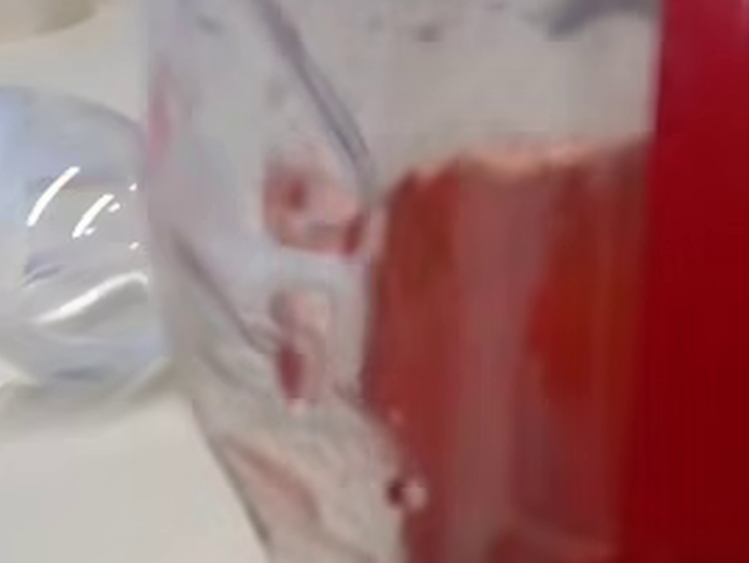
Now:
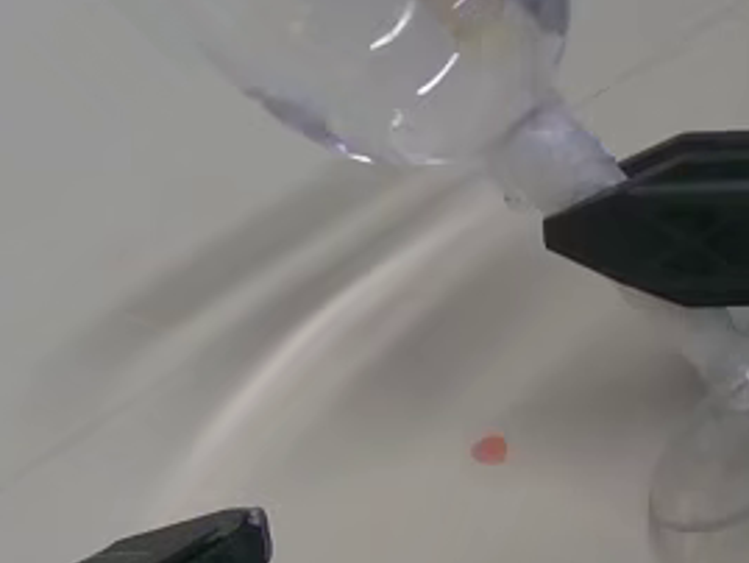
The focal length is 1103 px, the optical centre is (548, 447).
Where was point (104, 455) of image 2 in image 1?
out of view
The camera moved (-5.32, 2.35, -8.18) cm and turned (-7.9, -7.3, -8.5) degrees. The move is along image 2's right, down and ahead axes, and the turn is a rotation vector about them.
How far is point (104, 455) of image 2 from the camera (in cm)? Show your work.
Same point in image 1: out of view, so can't triangulate
Depth ≈ 27.2 cm
